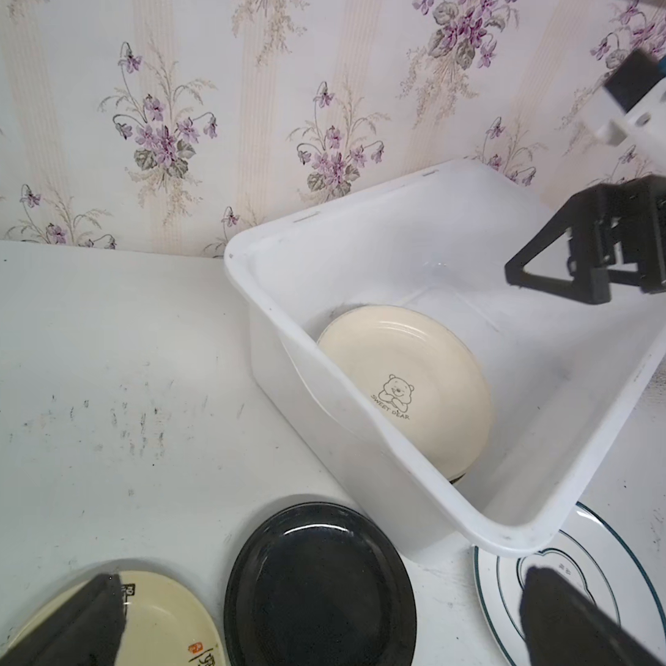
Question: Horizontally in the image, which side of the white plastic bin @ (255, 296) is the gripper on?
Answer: right

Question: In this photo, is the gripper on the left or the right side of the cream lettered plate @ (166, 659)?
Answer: right

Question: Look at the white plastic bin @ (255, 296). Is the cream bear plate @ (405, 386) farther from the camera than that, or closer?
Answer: farther

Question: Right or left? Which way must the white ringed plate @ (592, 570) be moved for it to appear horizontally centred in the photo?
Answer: left

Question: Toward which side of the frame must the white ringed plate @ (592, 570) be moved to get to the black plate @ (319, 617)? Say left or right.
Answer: left

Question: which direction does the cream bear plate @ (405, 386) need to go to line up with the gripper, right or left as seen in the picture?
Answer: left

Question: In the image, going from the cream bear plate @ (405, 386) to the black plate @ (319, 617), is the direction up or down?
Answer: down

